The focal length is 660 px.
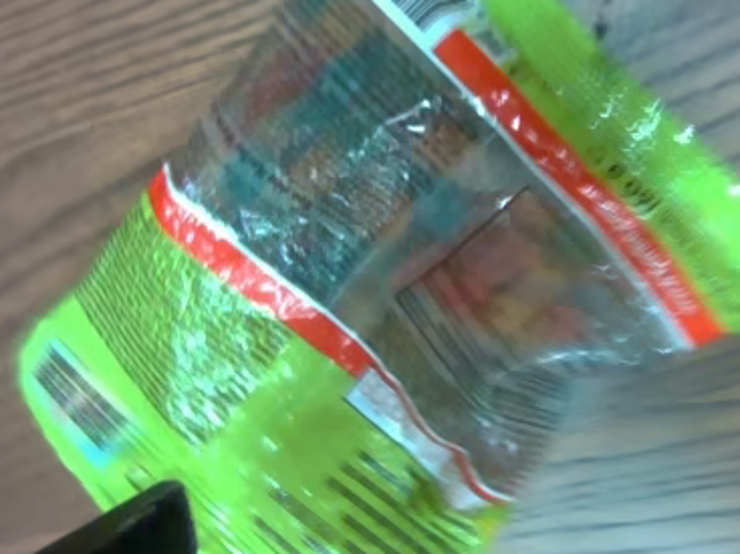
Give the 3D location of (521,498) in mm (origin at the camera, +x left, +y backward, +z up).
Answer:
(-45, -190, -66)

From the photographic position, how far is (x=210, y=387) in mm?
180

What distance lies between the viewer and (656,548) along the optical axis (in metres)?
0.18

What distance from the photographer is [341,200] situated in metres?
0.17

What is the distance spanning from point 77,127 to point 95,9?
3.3cm

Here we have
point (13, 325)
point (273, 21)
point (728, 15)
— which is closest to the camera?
point (728, 15)

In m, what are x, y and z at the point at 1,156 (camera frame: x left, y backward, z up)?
(0.105, -0.208, 0.035)

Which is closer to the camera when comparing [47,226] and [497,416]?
[497,416]

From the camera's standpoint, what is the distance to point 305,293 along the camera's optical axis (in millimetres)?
171

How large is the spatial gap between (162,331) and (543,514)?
0.12m

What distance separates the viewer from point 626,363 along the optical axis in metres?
0.17

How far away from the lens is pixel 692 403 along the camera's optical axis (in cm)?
17.0

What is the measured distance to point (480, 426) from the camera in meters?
0.18

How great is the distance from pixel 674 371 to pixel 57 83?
190mm

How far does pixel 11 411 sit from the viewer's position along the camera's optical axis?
0.23 m

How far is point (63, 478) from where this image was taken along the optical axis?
230 mm

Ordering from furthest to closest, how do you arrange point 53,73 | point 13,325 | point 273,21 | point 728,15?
point 13,325
point 53,73
point 273,21
point 728,15

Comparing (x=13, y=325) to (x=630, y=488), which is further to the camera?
(x=13, y=325)

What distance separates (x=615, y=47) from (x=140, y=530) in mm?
144

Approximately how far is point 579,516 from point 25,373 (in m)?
0.16

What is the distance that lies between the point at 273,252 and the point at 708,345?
118 mm

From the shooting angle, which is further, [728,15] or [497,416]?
[497,416]

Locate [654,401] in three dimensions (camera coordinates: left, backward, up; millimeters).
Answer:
(-80, -173, -35)
